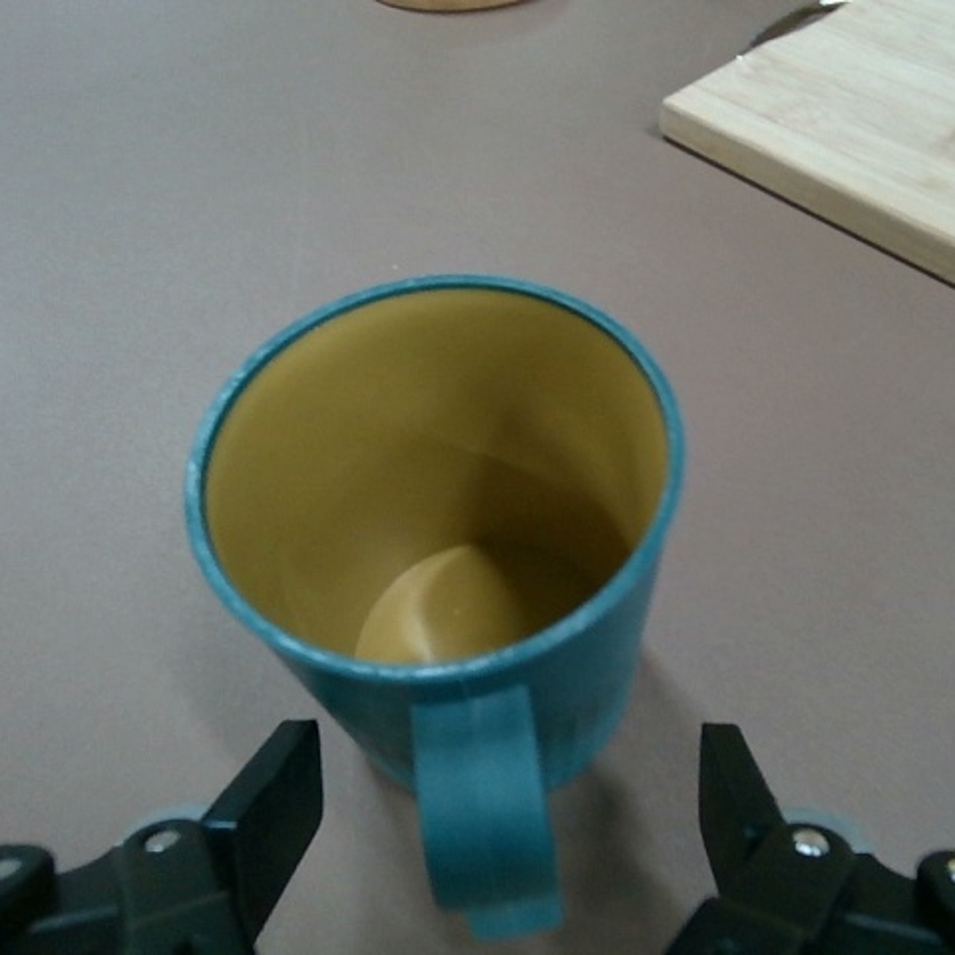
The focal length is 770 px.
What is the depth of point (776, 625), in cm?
21.3
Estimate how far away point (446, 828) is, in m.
0.105
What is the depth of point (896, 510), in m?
0.234
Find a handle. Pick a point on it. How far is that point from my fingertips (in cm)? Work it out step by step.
Where the fingertips would meet: at (509, 777), depth ≈ 16.4 cm
Handle: at (488, 832), depth ≈ 10.4 cm
Forward = object depth - fingertip depth = 10.4 - 16.4 = -6.0 cm
Right of the fingertips ≈ 0.1 cm
Down from the fingertips ≈ -1.5 cm
Straight-line distance = √(forward² + right² + down²) = √((-6.0)² + 0.1² + (-1.5)²) = 6.2 cm
